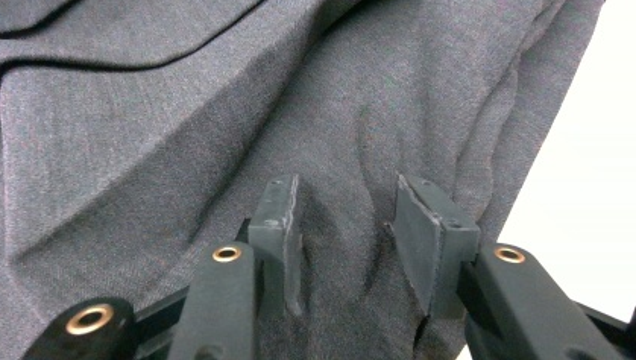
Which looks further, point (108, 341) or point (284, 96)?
point (284, 96)

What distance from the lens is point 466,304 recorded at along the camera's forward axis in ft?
0.228

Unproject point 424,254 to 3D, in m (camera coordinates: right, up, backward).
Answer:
(0.025, -0.017, -0.077)

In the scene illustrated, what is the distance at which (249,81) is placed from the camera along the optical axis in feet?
0.359

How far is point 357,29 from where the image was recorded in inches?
5.43

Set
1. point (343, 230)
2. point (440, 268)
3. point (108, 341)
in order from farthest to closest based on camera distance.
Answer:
point (343, 230)
point (440, 268)
point (108, 341)

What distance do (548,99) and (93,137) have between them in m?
0.171

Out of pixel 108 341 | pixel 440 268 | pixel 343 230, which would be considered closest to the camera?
pixel 108 341

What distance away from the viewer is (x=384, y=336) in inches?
3.71

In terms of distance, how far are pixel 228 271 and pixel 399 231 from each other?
0.163 feet

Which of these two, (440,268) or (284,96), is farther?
(284,96)

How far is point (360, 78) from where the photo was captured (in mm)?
125

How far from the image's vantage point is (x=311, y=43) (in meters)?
0.130

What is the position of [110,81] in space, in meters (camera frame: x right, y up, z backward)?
(-0.086, 0.041, -0.135)

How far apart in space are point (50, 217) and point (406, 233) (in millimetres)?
100

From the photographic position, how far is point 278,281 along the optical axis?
2.85 inches

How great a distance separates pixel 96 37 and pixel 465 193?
18.1 cm

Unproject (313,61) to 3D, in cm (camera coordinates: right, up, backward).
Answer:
(-0.2, 4.8, -13.5)

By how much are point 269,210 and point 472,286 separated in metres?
0.047

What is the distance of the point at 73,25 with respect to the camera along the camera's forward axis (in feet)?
0.550

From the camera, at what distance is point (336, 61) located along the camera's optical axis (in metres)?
0.131

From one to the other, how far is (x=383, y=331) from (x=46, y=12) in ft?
0.716
